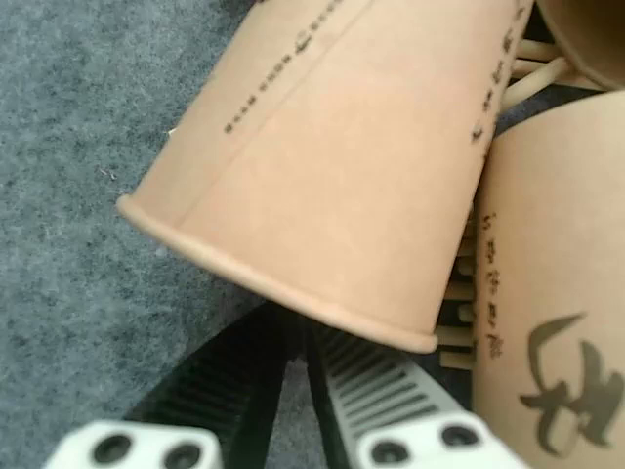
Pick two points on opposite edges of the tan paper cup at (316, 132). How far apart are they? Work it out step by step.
Actual span ≈ 5.7 cm
Opposite edges: (196, 98), (477, 178)
Span in pixels = √((477 − 196)² + (178 − 98)²) = 292 px
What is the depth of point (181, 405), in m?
0.082
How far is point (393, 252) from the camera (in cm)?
7.5
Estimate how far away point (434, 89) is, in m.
0.077
